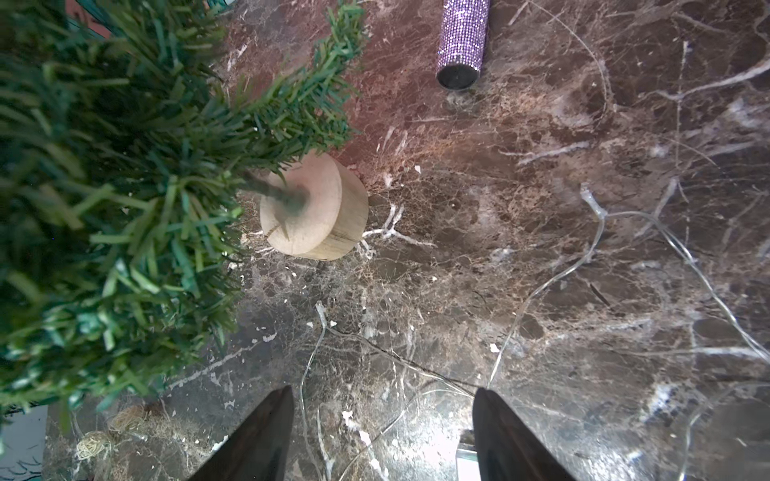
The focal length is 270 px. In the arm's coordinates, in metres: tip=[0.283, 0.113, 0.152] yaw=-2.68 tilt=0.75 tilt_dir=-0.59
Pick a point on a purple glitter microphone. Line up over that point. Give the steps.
Purple glitter microphone: at (463, 24)
Going straight down, the gripper lands at: (455, 342)
Gap right in the image ≈ 0.023 m
Gap up in the image ≈ 0.234 m
Image right, in the arm's axes = (cos(yaw), sin(yaw)) = (cos(-2.68), sin(-2.68)) = (-0.895, -0.445)
Image up, in the arm's axes = (-sin(yaw), cos(yaw)) = (0.445, -0.895)
Move = gap right · image right + gap up · image up = 0.023 · (-0.895, -0.445) + 0.234 · (0.445, -0.895) = (0.084, -0.220) m
New position = tip + move = (0.283, 0.113) + (0.084, -0.220) = (0.367, -0.107) m
Length of the move = √(0.084² + (-0.220)²) = 0.235 m
Lined up already (within 0.02 m)? 0.235 ≥ 0.02, so no
